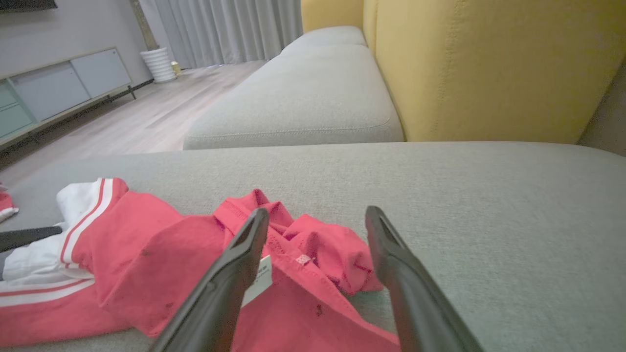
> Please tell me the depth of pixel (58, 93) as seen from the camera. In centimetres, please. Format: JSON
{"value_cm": 177.3}
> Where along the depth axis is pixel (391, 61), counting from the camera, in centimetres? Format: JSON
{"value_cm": 77.7}
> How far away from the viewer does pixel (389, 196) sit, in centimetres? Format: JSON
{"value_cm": 26.2}
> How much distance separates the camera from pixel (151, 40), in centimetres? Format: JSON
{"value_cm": 283.4}
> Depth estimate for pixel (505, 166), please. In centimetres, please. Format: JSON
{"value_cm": 29.4}
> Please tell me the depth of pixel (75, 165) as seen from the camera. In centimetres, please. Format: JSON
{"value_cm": 46.2}
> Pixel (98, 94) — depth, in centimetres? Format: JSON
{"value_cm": 207.9}
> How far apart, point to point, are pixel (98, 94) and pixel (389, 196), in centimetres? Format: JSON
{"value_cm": 285.6}
